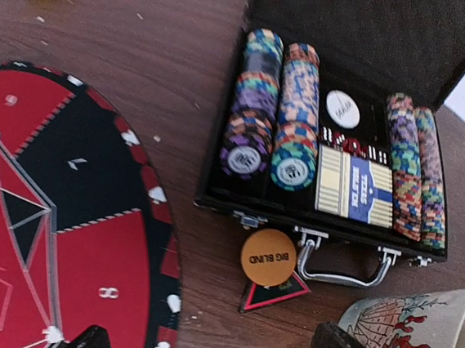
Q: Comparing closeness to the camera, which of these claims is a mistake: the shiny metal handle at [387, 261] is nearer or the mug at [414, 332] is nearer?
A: The shiny metal handle is nearer
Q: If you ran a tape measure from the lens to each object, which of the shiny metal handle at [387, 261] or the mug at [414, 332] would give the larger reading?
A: The shiny metal handle
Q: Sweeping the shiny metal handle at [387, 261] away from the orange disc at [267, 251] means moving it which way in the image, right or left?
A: Right
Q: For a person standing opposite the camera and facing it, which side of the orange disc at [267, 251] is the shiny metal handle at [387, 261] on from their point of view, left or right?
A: Left
